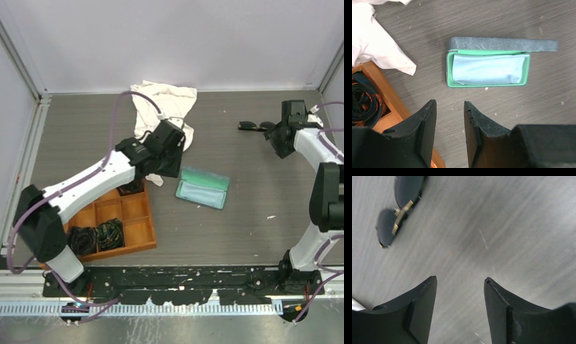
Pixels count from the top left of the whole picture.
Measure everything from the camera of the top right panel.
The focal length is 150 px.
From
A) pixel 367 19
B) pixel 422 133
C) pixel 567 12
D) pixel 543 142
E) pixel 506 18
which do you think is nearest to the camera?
pixel 543 142

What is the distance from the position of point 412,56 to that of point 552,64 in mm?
285

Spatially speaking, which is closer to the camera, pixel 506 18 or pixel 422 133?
pixel 422 133

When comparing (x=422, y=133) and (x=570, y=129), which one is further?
(x=422, y=133)

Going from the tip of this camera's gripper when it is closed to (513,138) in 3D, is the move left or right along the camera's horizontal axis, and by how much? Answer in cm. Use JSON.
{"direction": "right", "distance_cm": 2.7}

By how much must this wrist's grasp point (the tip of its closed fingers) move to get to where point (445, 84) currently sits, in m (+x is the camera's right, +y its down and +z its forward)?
(-0.022, -0.018, 0.144)

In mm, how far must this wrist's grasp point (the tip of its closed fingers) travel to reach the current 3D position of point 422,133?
72

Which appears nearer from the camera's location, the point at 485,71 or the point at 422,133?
the point at 422,133

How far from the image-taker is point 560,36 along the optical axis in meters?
0.320

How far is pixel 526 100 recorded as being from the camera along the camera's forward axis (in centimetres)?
33.6

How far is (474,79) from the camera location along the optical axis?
30.1 centimetres

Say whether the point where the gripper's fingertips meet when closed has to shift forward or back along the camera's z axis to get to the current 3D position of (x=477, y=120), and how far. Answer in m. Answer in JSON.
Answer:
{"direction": "back", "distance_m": 0.056}

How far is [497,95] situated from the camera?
320mm

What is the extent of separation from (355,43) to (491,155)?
0.901 feet

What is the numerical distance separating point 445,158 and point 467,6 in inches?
12.25

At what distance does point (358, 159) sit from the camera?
0.030 m

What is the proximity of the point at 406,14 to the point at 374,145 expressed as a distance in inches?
10.46

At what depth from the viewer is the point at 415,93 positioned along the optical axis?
0.932 ft

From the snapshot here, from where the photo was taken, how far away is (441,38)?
27.3cm

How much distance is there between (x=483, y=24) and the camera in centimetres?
28.3

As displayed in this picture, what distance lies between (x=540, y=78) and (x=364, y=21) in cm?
35.0

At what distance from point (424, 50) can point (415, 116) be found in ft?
0.645

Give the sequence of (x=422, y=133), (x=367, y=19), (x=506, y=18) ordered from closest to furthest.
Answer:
1. (x=422, y=133)
2. (x=367, y=19)
3. (x=506, y=18)

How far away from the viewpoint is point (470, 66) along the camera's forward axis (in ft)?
0.966

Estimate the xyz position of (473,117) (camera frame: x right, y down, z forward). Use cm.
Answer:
(0.6, 2.2, 9.9)

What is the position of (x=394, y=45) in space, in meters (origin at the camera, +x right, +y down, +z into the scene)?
(-0.120, -0.066, 0.250)

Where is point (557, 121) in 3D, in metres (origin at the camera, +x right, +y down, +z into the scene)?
(0.216, 0.087, 0.366)
